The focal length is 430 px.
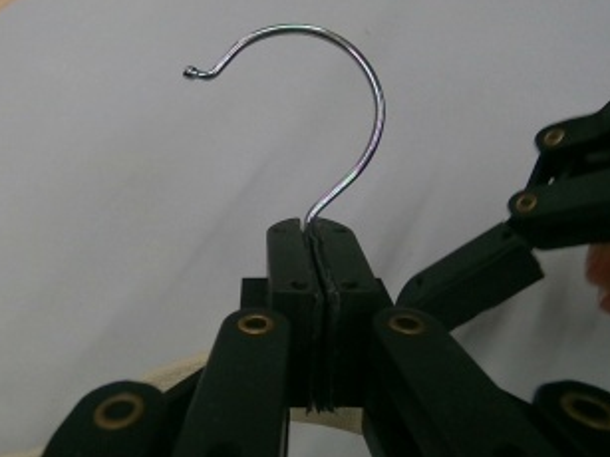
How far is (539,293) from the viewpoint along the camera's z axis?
0.18 meters

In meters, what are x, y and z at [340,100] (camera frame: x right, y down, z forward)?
(0.018, -0.068, 0.231)

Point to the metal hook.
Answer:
(380, 112)

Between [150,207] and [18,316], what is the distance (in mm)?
72

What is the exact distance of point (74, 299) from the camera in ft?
0.57

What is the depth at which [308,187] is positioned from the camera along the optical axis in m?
0.20

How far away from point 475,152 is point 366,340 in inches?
6.48

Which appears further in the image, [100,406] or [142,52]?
[142,52]

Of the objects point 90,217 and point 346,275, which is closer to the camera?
point 346,275

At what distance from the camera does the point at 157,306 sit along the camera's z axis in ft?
0.57

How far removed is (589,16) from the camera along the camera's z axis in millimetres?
261

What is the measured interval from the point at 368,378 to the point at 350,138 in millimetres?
158

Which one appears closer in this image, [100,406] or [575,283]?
[100,406]

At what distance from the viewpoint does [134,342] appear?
166mm

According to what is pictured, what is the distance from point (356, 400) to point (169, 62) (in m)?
0.23

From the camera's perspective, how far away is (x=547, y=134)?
131 mm

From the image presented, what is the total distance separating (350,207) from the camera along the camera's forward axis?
0.20 meters

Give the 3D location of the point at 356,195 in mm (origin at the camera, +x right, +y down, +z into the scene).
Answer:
(23, -15, 202)
